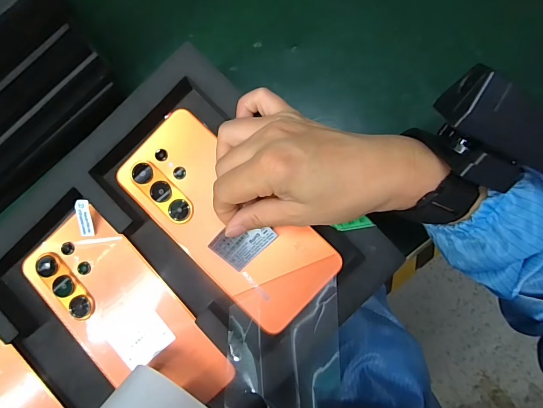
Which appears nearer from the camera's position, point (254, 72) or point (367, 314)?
point (254, 72)

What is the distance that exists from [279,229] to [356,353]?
0.22 meters

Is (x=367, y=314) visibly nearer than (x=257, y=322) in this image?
No

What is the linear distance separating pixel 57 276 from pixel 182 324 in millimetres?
101

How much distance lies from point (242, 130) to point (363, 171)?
79 millimetres

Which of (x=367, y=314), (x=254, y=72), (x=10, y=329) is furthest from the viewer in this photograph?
(x=367, y=314)

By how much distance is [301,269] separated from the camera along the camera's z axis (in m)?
0.25

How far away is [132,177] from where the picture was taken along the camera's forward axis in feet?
0.83

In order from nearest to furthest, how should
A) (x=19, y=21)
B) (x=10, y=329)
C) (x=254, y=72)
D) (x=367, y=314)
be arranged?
(x=19, y=21), (x=10, y=329), (x=254, y=72), (x=367, y=314)

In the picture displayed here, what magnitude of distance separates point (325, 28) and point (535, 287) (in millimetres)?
260

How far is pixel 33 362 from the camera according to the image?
0.25m

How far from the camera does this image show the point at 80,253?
25.1 cm

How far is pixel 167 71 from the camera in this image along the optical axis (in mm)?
247

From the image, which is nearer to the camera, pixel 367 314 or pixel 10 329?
pixel 10 329

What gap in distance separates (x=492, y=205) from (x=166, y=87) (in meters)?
0.22

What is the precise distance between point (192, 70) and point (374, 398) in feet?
1.16

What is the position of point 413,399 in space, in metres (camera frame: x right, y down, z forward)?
(0.151, 0.209, 0.381)

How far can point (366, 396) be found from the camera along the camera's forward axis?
0.36m

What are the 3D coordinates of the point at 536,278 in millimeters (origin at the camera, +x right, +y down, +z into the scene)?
(171, 48, 239)

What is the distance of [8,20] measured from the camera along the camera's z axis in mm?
184

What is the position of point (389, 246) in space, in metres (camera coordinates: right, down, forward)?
(0.079, 0.029, 0.241)

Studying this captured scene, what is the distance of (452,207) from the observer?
207 mm

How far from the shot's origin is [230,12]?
320 millimetres
